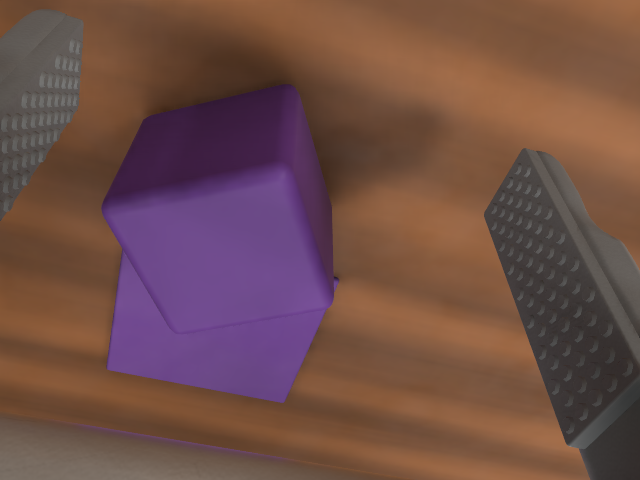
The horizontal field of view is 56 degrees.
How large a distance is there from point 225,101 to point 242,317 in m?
0.063

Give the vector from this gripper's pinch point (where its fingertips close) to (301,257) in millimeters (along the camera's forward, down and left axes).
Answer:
(11, 31, 1)

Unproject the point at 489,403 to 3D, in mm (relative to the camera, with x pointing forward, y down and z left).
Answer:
(276, 76, -78)

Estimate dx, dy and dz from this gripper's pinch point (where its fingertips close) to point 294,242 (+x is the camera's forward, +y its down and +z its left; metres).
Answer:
(0.008, 0.027, 0.003)

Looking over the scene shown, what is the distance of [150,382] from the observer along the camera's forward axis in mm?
267

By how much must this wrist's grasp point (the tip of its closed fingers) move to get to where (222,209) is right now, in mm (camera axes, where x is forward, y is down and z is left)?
(1, 19, 20)

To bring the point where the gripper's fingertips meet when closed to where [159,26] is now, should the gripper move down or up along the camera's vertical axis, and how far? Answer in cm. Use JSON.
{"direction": "up", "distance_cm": 3.3}

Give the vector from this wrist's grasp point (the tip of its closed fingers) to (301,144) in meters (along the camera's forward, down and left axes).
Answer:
(0.018, 0.001, 0.002)

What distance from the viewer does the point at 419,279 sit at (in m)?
0.227

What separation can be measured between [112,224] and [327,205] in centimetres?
6.9

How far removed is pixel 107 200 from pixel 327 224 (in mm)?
65

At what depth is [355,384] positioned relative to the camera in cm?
26.7

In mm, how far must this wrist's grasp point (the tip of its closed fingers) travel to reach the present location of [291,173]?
12

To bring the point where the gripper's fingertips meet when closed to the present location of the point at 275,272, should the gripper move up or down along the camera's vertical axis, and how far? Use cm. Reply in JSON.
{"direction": "down", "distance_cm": 3.5}

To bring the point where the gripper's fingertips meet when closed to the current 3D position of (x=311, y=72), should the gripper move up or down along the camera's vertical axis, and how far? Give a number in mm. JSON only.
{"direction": "up", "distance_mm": 22}

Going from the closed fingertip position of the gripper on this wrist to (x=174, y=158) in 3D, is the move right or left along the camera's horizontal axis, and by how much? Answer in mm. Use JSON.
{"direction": "left", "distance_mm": 34}

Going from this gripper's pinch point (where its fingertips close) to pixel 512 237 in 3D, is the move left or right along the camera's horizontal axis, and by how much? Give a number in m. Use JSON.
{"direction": "right", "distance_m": 0.049}

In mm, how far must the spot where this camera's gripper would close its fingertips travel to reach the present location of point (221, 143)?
25

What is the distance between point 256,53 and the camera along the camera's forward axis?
0.564 ft

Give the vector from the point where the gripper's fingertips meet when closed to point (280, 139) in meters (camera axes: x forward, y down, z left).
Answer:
(0.005, 0.002, 0.007)
